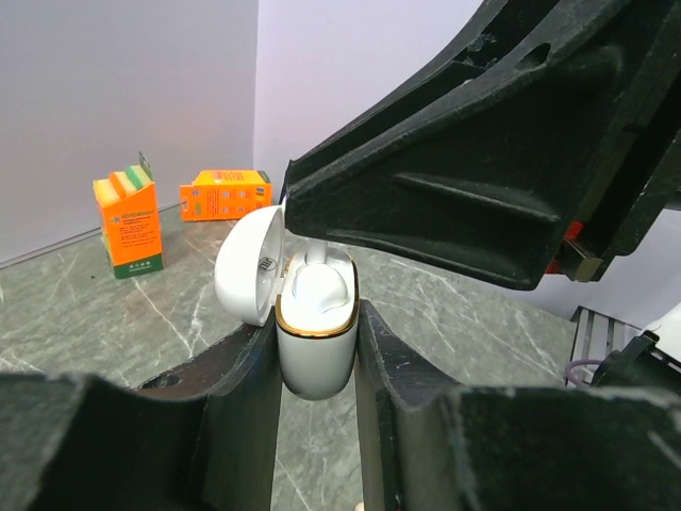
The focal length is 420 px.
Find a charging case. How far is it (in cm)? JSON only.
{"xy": [313, 295], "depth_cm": 11.0}
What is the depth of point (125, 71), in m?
0.637
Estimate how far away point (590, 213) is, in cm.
12.4
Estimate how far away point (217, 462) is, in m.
0.065
